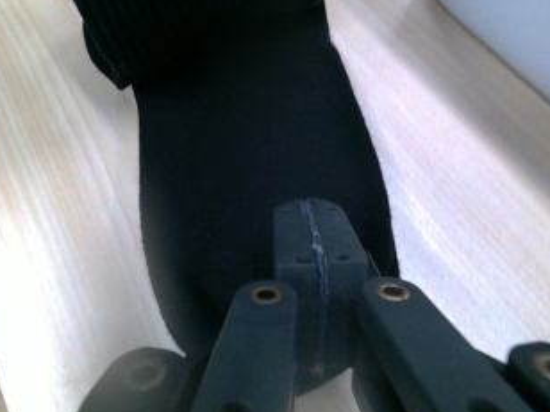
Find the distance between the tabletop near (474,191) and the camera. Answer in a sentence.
The distance between the lens and the tabletop near (474,191) is 0.135 m.
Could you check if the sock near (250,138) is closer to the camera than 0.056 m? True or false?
false
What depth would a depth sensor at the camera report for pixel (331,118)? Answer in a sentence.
The estimated depth of pixel (331,118) from the camera is 0.141 m.
